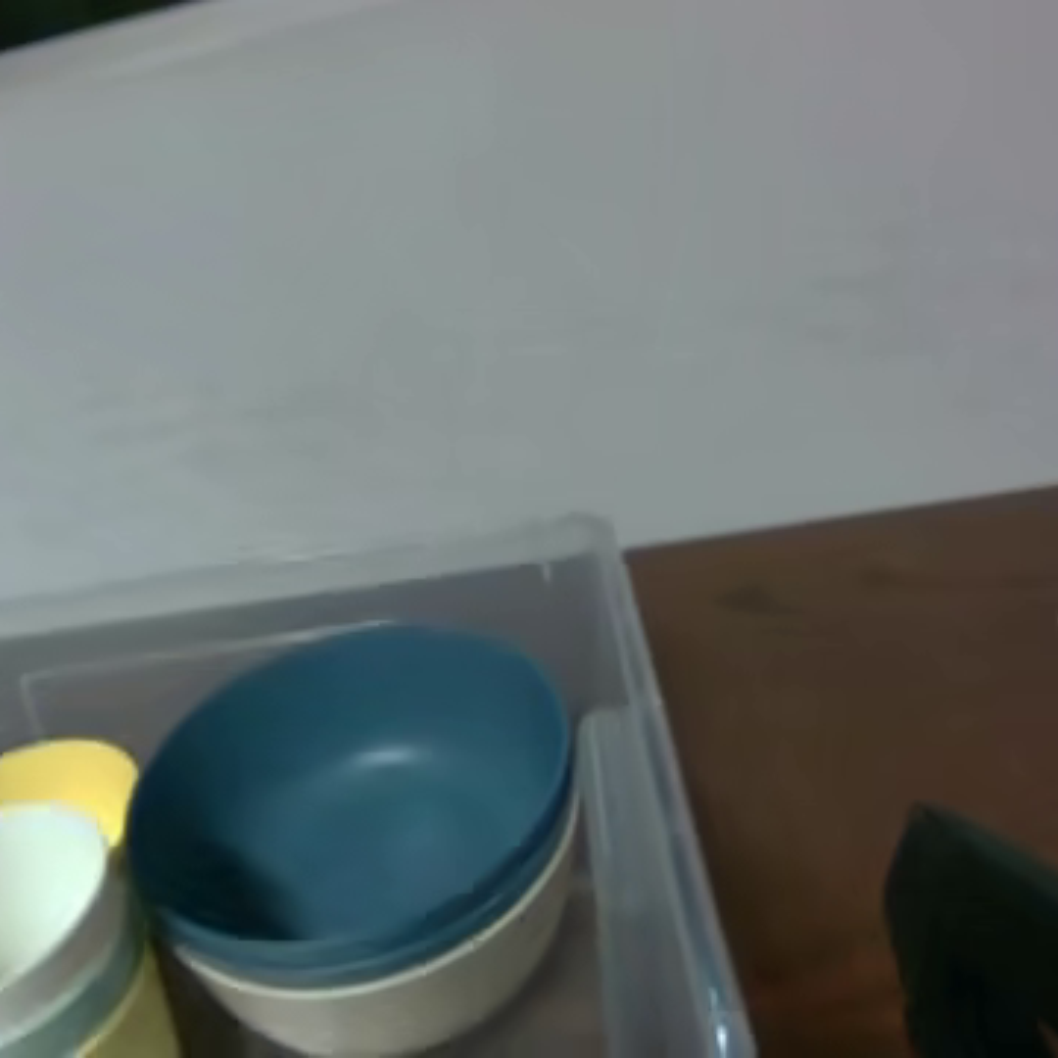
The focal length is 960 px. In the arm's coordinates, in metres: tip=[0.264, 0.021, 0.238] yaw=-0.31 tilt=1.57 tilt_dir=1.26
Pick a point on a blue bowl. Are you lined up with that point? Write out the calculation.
Blue bowl: pixel (348, 792)
Going straight down, the gripper lands: below the image
Offset right in the image ≈ -0.083 m
Offset up in the image ≈ 0.253 m
Image right, in the arm's axes = (cos(yaw), sin(yaw)) = (cos(-0.31), sin(-0.31)) = (0.952, -0.305)
Image up, in the arm's axes = (-sin(yaw), cos(yaw)) = (0.305, 0.952)
Move = offset right * image right + offset up * image up = -0.083 * (0.952, -0.305) + 0.253 * (0.305, 0.952) = (-0.002, 0.266) m
New position = tip + move = (0.264, 0.021) + (-0.002, 0.266) = (0.262, 0.287) m
Distance to move = sqrt((-0.002)^2 + 0.266^2) = 0.266 m
Lined up (within 0.02 m)? 0.266 >= 0.02, so no
